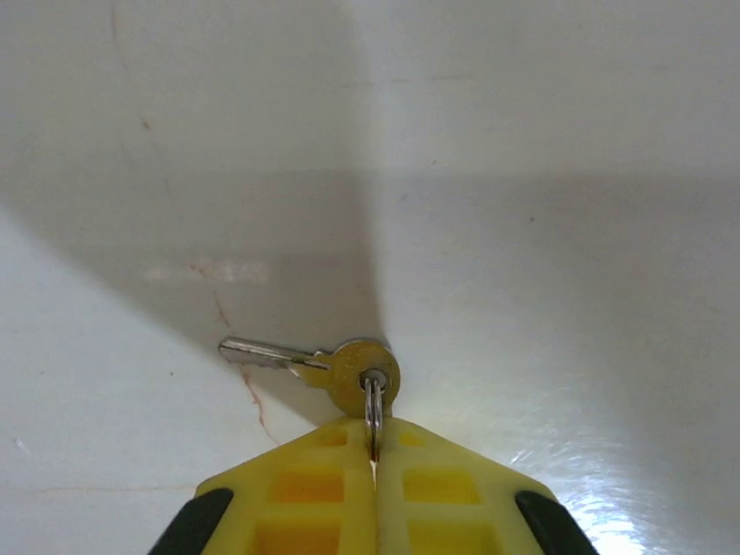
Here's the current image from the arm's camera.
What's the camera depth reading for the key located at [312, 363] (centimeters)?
I'd say 8.4 cm.
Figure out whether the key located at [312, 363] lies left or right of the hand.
Confirmed: left.
